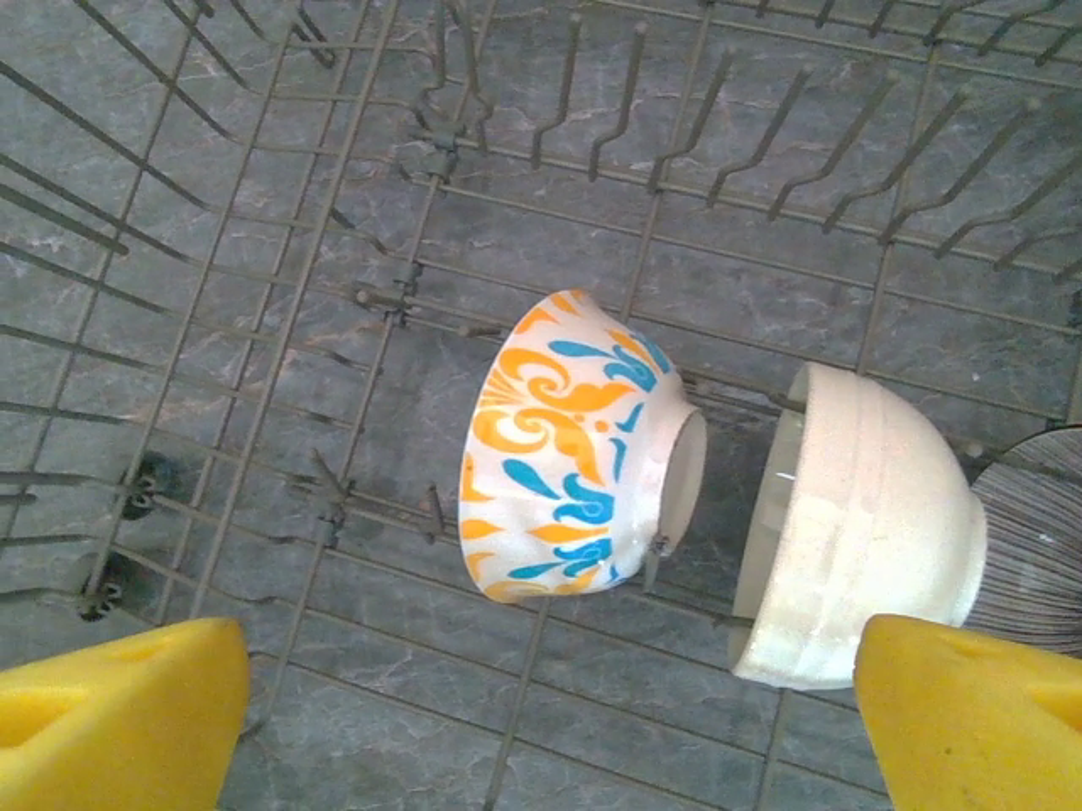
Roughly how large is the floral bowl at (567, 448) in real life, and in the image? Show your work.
Real span ≈ 9.9 cm
Edge pixels: (555, 595), (614, 318)
Apparent span = √((614 − 555)² + (595 − 318)²) = 283 px
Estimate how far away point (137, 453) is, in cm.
32.3
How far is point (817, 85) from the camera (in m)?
0.356
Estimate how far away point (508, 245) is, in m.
0.358
